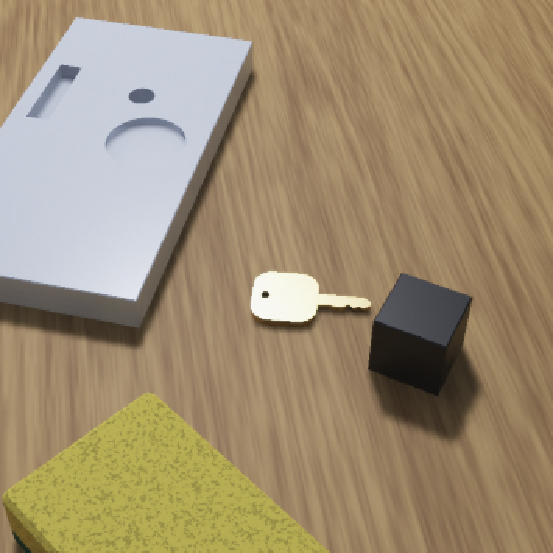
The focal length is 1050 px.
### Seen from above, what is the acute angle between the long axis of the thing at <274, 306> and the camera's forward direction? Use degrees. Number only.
85

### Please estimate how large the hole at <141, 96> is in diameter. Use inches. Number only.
0.5

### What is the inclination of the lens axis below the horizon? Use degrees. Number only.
46

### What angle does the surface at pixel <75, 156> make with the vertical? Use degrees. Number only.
90

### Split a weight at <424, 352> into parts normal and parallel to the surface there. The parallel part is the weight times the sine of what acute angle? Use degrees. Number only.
90

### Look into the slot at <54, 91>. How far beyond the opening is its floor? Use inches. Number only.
0.3

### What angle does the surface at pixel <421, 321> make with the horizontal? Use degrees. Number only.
0

